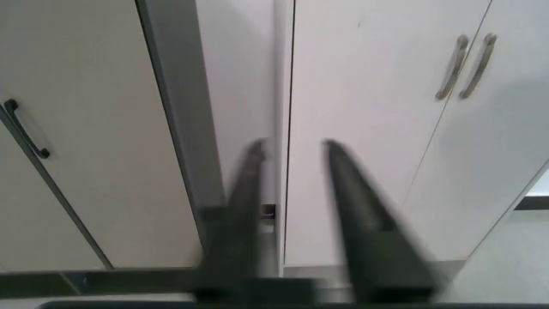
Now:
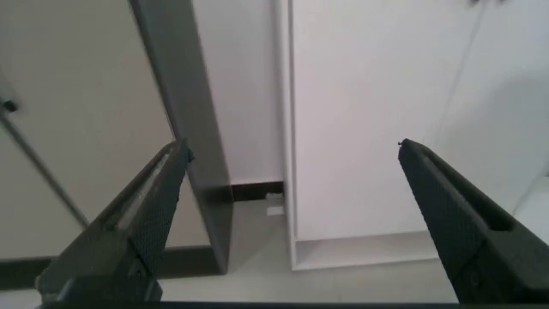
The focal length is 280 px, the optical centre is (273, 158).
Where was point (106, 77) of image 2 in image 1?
[131, 135]
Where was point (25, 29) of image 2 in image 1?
[68, 97]
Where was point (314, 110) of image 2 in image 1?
[305, 167]
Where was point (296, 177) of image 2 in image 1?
[286, 217]
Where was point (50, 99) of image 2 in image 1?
[80, 148]
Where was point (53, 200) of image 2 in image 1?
[69, 225]
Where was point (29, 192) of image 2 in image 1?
[48, 218]
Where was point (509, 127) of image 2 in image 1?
[469, 186]
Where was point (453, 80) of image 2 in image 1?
[422, 151]
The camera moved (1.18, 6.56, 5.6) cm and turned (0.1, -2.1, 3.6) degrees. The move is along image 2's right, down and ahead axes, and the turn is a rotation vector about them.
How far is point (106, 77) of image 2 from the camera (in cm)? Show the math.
In image 1: (131, 135)
Lens distortion: small
Corrected for the turn = (131, 135) rotated by (-0.1, 2.1, -3.6) degrees = (143, 144)
Disparity in y = 144 − 77 = 67 px
Pixels from centre = 144 − 158 = -14 px
Depth = (focal length × move down − pixels from centre × move ahead) / disparity = (280 × 6.56 − (-14) × 5.6) / 67 = (1836.8 − (-78.4)) / 67 = 1915.2 / 67 = 28.6 cm
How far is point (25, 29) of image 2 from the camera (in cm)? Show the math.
In image 1: (68, 97)
Lens distortion: small
Corrected for the turn = (68, 97) rotated by (-0.1, 2.1, -3.6) degrees = (80, 111)
Disparity in y = 111 − 29 = 82 px
Pixels from centre = 111 − 158 = -47 px
Depth = (focal length × move down − pixels from centre × move ahead) / disparity = (280 × 6.56 − (-47) × 5.6) / 82 = (1836.8 − (-263.2)) / 82 = 2100 / 82 = 25.6 cm
